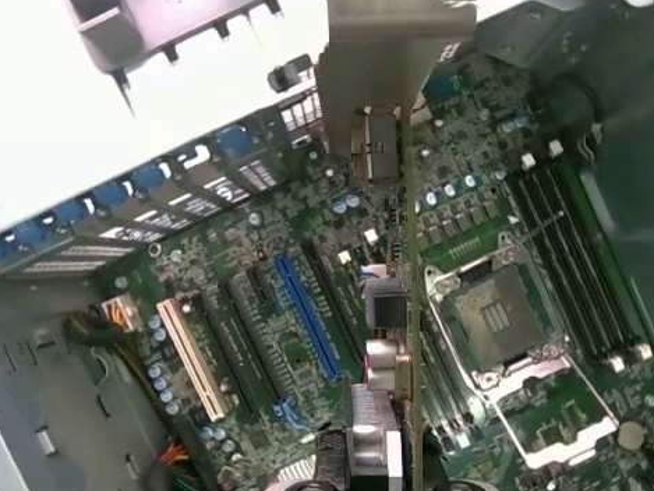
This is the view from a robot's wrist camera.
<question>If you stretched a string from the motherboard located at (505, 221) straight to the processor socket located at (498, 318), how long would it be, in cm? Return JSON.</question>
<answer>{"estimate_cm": 6.6}</answer>
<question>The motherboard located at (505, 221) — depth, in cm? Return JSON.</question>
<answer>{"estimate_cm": 36.9}</answer>
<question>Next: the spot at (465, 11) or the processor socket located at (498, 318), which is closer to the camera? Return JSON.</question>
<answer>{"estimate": "spot at (465, 11)"}</answer>
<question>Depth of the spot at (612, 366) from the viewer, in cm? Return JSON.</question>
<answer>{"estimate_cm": 34.9}</answer>
